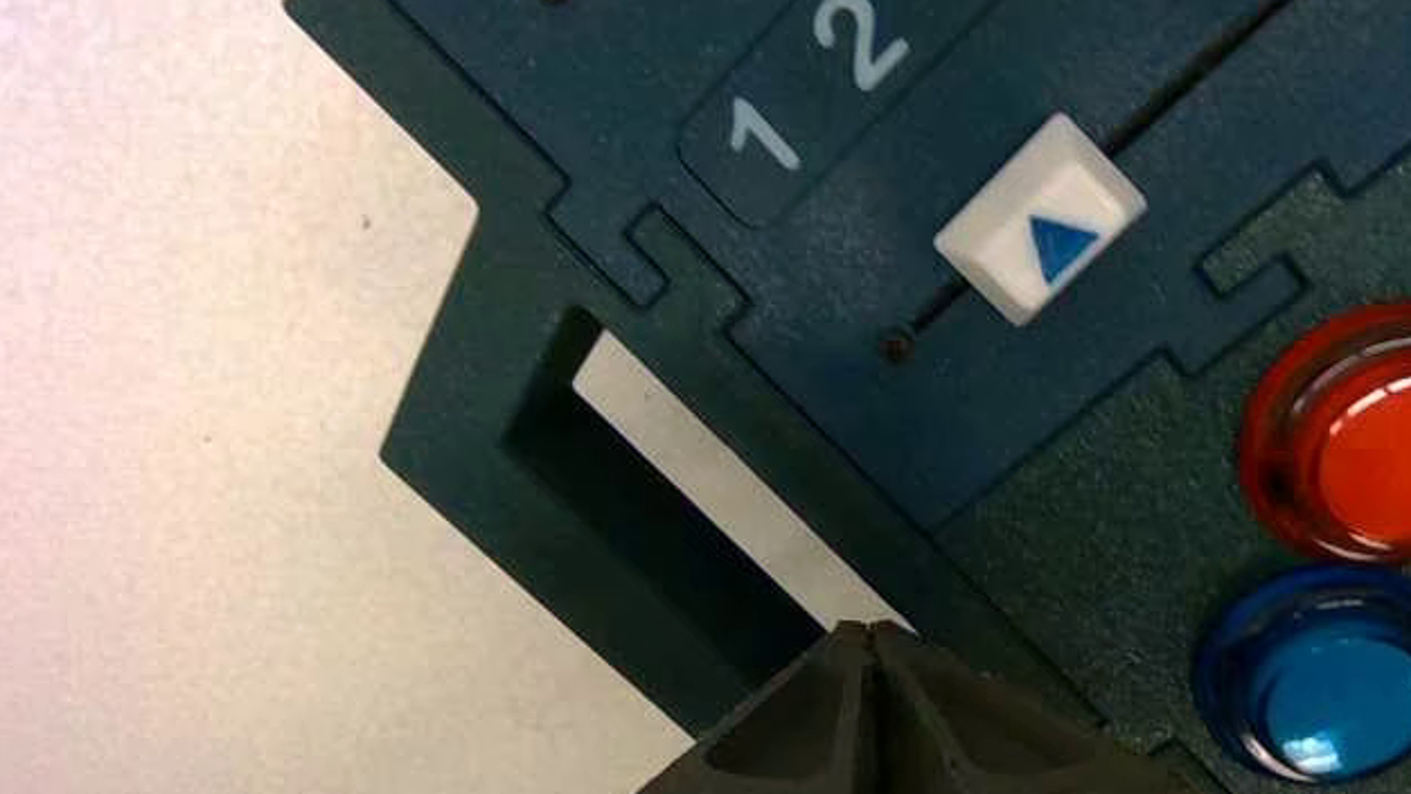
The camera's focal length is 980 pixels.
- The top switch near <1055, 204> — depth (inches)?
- about 3.7 in
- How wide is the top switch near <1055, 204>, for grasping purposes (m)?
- about 0.018 m
